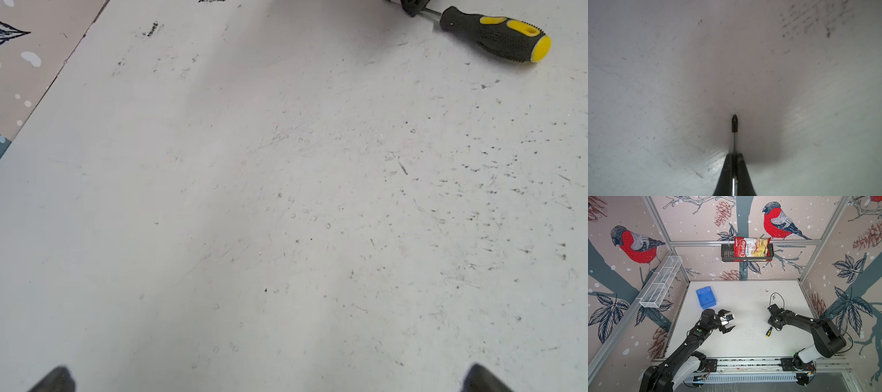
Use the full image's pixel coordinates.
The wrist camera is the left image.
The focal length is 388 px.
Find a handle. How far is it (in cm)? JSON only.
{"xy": [497, 33], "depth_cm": 29.0}
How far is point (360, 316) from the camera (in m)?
0.243
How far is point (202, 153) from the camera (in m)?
0.370
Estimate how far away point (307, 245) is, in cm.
28.1
